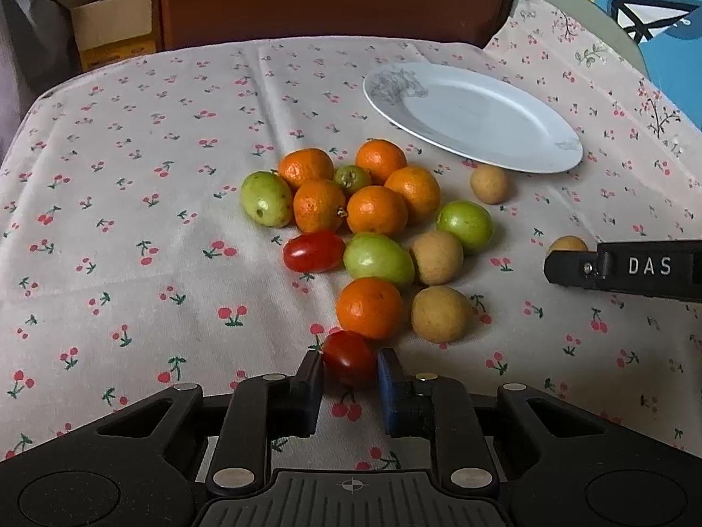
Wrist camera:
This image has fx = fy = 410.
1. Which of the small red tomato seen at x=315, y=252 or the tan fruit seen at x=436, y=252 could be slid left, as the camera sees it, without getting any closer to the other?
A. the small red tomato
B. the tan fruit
A
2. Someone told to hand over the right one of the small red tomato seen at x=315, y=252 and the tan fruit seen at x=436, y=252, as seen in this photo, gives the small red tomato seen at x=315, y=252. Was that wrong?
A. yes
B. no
A
